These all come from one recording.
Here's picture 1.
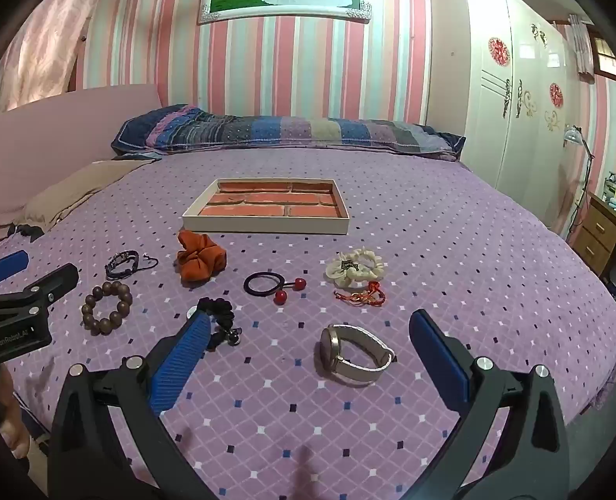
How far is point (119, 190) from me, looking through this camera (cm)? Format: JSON {"value_cm": 67.4}
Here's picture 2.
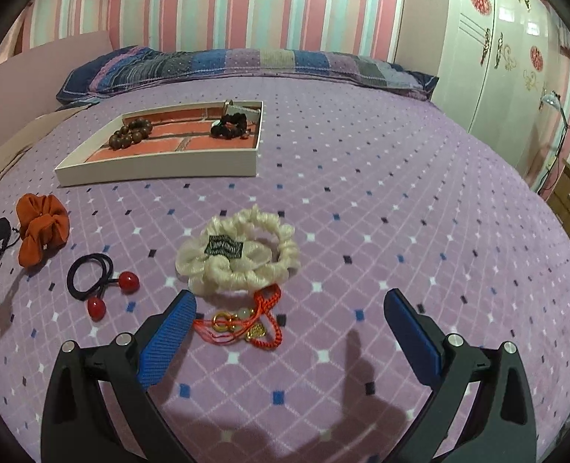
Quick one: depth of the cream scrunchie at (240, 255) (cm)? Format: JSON {"value_cm": 15.8}
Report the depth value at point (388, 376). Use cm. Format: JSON {"value_cm": 11.1}
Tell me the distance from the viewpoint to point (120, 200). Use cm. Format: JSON {"value_cm": 21.3}
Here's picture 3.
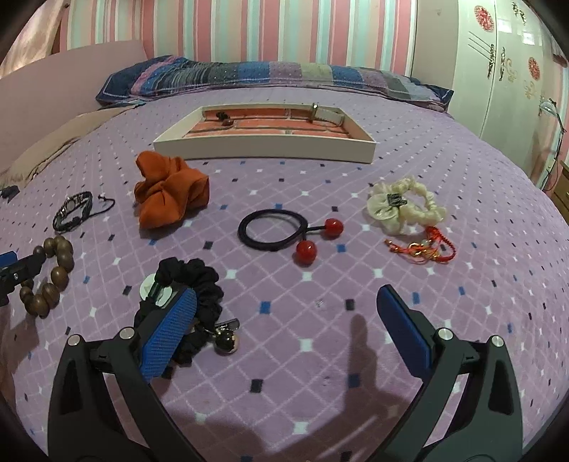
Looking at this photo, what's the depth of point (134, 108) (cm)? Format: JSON {"value_cm": 76.1}
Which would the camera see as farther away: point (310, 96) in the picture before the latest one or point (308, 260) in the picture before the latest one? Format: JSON {"value": "point (310, 96) in the picture before the latest one"}
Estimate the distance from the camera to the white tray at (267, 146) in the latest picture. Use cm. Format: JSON {"value_cm": 28.4}
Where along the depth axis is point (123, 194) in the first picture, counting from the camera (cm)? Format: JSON {"value_cm": 64.0}
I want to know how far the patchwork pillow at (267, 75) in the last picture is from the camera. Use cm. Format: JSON {"value_cm": 92.2}
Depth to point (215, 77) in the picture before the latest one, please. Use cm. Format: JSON {"value_cm": 84.1}
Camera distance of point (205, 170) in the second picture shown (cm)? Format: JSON {"value_cm": 24.8}
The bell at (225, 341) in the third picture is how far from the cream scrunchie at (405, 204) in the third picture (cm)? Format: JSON {"value_cm": 18.0}
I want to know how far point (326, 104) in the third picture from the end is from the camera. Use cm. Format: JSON {"value_cm": 162.3}
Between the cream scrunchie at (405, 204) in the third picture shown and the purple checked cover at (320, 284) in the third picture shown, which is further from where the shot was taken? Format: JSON {"value": "cream scrunchie"}
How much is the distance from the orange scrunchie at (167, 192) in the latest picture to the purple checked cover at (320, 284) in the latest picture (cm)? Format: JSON {"value_cm": 14.6}
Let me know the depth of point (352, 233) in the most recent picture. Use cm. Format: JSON {"value_cm": 18.2}
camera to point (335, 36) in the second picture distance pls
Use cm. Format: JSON {"value_cm": 117.3}
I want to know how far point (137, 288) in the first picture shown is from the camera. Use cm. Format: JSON {"value_cm": 29.8}
